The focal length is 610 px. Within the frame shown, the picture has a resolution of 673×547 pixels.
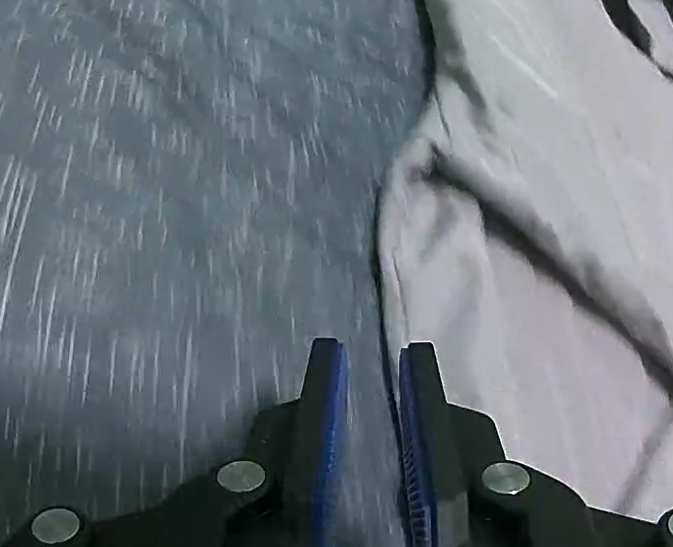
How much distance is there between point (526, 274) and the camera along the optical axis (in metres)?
0.218

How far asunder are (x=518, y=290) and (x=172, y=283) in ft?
0.394

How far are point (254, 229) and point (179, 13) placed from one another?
0.288ft

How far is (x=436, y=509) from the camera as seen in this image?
79 millimetres

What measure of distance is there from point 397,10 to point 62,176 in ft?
0.565

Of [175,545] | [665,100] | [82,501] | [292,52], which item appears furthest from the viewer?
[665,100]

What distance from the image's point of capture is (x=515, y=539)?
0.074 meters

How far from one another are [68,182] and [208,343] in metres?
0.061

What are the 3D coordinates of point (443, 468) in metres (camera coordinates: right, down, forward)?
(0.015, 0.029, 0.087)

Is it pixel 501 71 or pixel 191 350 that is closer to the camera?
pixel 191 350

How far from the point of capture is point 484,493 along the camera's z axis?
0.263 ft

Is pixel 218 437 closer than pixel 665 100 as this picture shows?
Yes

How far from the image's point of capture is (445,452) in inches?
3.56

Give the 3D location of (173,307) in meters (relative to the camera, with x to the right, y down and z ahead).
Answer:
(-0.045, 0.010, 0.166)

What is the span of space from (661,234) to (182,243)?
0.210 metres

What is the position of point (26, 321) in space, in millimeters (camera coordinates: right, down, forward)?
(-79, 14, 143)

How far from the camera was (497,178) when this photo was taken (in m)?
0.211

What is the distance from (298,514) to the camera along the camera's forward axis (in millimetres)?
83

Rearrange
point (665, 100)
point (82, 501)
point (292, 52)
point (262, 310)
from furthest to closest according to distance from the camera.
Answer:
point (665, 100) > point (292, 52) > point (262, 310) > point (82, 501)

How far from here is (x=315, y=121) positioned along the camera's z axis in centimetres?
21.5

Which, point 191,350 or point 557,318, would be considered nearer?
point 191,350

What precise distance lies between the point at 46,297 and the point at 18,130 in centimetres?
5.1

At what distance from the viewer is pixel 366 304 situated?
0.195m
